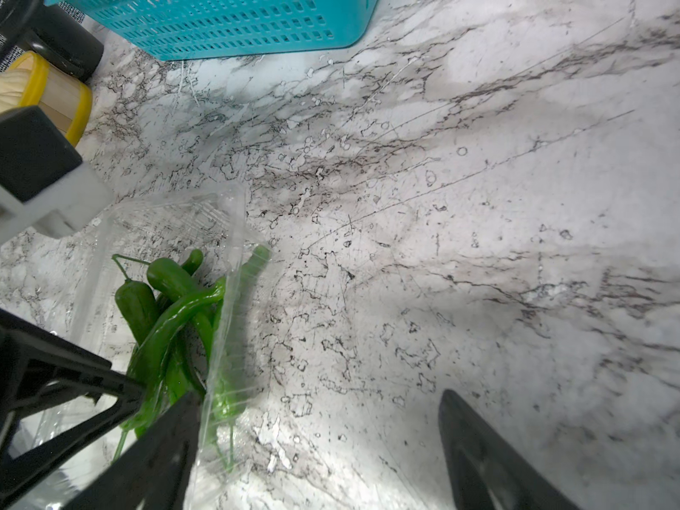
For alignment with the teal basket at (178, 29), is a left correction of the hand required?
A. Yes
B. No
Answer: A.
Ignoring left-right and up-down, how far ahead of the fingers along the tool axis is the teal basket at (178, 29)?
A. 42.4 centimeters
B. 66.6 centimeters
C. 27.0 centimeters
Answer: C.
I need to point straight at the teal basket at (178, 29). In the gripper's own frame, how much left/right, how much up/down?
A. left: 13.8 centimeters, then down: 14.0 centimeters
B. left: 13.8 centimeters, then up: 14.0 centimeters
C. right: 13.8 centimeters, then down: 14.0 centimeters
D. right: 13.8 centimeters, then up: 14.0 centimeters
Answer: B.
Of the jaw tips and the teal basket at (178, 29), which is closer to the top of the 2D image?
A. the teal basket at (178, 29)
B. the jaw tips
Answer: A.
